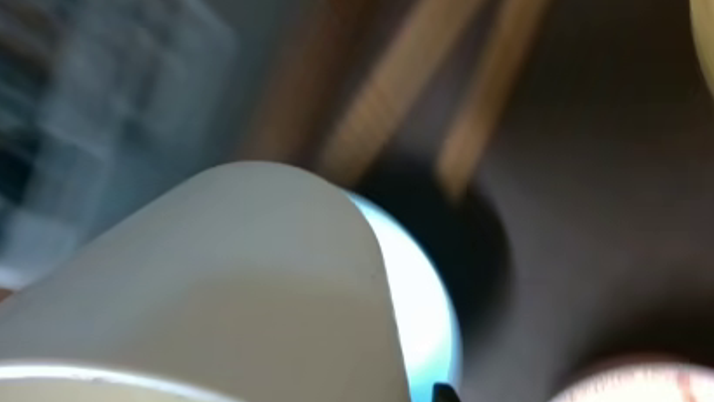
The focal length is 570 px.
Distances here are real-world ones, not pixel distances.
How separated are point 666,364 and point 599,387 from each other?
3.1 centimetres

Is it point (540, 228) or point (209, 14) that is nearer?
point (209, 14)

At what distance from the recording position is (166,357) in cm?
6.7

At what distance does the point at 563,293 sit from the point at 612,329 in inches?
1.06

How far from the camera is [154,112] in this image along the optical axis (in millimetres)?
253

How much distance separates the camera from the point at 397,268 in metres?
0.24

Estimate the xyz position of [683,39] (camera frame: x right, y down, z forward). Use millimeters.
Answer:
(140, -70, 233)

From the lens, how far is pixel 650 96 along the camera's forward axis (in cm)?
23.9

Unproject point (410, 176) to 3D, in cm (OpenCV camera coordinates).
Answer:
(2.7, -1.2, 27.9)

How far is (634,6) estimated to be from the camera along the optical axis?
0.789 feet

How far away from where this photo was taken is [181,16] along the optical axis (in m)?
0.23

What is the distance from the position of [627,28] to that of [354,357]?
0.730ft

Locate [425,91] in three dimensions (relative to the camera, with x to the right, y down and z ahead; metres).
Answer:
(0.034, -0.053, 0.276)

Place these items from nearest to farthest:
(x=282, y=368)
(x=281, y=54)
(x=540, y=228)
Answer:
(x=282, y=368) < (x=540, y=228) < (x=281, y=54)

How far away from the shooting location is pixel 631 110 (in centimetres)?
24.2

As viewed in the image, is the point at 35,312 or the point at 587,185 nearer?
the point at 35,312

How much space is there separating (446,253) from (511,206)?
0.127ft

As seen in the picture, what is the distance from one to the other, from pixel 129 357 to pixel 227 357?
0.01m

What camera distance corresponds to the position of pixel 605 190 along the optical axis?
0.808 feet

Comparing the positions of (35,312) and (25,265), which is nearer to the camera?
(35,312)

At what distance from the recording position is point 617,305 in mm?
245

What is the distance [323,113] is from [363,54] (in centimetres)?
3.6

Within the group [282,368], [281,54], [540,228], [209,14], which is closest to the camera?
[282,368]
